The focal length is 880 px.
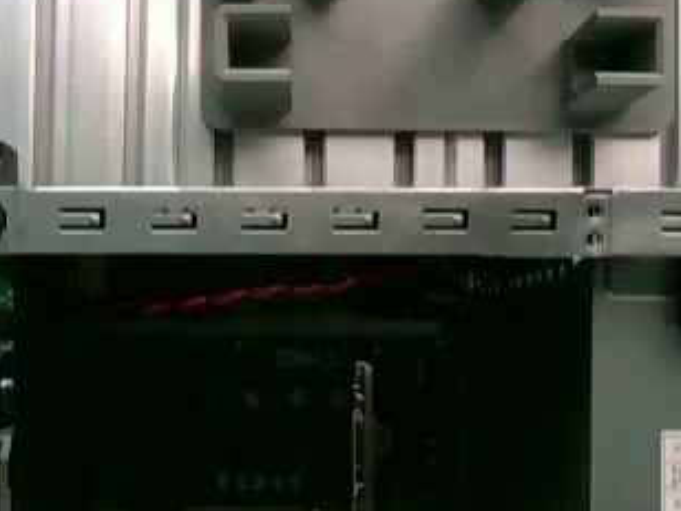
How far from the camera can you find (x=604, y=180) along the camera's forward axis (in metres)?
0.39

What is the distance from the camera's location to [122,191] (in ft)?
0.69

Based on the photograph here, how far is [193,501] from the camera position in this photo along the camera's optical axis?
35.4 cm

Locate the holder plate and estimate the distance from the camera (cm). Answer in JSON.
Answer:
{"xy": [423, 56], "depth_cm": 38.8}

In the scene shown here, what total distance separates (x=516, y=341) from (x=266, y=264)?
12.3 cm

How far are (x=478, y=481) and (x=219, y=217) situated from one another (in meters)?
0.20

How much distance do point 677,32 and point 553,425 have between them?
0.22 metres

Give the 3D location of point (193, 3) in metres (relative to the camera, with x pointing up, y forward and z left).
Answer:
(0.109, 0.389, 0.064)

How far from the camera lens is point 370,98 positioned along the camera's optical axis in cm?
38.5

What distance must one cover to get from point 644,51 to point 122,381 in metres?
0.25

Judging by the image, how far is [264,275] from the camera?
0.732ft

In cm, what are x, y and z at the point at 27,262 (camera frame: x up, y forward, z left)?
(-0.2, 21.8, 7.9)

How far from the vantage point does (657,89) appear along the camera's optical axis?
39.6 centimetres

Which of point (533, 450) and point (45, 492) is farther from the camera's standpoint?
point (45, 492)

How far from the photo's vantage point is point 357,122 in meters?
0.38

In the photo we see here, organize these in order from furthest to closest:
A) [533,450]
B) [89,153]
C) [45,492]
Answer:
[89,153], [45,492], [533,450]

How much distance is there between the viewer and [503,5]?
39.3 centimetres

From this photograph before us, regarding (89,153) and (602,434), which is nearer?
(602,434)
